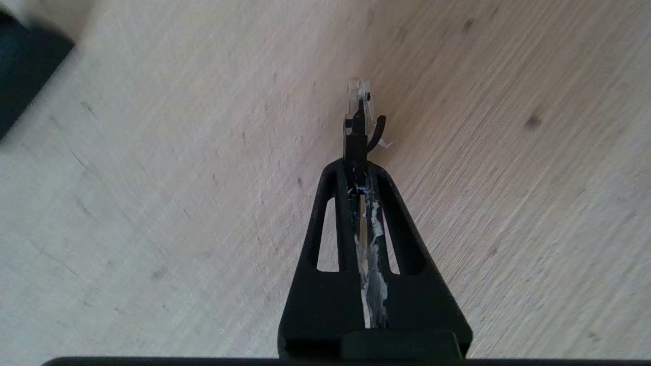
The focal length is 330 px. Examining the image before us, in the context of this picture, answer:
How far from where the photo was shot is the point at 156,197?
0.14 m

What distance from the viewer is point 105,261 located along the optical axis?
136 millimetres

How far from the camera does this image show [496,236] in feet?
0.42

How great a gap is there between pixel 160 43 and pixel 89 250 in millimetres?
91

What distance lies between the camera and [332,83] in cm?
13.4

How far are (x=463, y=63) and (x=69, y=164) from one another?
164 millimetres

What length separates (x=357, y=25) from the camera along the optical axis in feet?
0.44

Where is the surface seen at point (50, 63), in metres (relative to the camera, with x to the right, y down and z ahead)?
(-0.123, -0.056, 0.146)

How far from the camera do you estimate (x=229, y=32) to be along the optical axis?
0.14 metres

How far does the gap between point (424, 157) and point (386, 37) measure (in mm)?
51

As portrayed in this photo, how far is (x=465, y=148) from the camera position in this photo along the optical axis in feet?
0.42

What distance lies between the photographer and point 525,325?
0.428ft

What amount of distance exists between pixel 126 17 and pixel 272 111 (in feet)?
0.26

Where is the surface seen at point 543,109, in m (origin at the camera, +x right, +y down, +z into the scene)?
(0.084, -0.031, 0.126)
